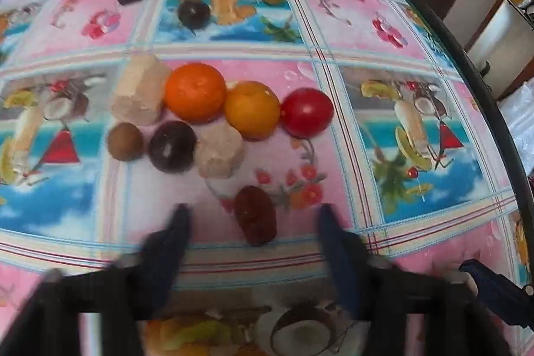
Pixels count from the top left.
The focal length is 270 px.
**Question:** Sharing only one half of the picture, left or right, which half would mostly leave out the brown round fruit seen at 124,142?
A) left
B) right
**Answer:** B)

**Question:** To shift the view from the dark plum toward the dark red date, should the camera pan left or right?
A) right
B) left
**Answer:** A)

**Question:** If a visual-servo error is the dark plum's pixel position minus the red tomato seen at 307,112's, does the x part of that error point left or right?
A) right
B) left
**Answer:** B)

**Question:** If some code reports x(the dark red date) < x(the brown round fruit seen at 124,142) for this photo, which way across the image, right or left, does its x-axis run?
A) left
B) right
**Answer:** A)

